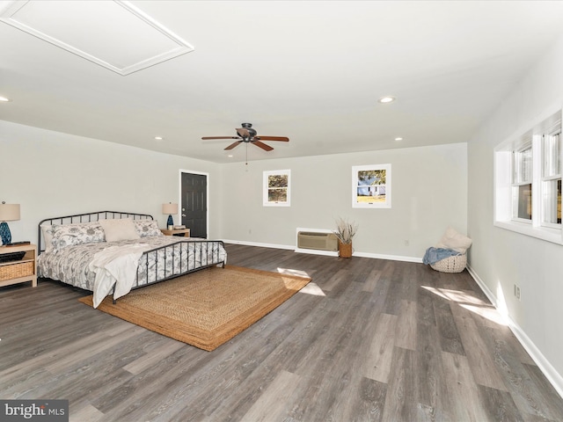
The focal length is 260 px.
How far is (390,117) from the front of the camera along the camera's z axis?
3.74m

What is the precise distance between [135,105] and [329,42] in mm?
2587

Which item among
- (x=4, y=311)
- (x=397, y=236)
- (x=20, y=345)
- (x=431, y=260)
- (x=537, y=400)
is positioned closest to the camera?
(x=537, y=400)

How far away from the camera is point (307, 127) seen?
4246 mm

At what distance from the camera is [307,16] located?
171cm

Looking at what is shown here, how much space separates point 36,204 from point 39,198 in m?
0.11

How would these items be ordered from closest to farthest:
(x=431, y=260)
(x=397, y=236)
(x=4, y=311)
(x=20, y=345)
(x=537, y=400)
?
(x=537, y=400)
(x=20, y=345)
(x=4, y=311)
(x=431, y=260)
(x=397, y=236)

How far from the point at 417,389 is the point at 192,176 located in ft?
22.5

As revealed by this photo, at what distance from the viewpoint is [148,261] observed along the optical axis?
3.70 m

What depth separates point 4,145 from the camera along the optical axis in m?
4.13

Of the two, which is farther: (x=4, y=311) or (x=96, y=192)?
(x=96, y=192)

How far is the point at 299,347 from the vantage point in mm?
2387

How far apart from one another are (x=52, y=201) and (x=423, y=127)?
6462mm

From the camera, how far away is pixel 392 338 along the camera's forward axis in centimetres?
252

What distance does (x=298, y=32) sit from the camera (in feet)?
6.16

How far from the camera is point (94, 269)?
133 inches

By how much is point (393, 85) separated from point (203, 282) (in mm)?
3713

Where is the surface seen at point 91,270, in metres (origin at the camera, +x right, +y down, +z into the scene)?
(-2.46, 0.77, 3.42)

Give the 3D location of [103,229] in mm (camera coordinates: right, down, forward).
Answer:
(-3276, 332, 4848)

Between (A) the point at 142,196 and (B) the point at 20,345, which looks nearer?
(B) the point at 20,345

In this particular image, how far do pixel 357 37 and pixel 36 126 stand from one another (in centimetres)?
519

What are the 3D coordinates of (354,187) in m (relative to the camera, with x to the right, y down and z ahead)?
(1.76, -0.57, 6.39)

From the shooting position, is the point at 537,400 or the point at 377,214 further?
the point at 377,214
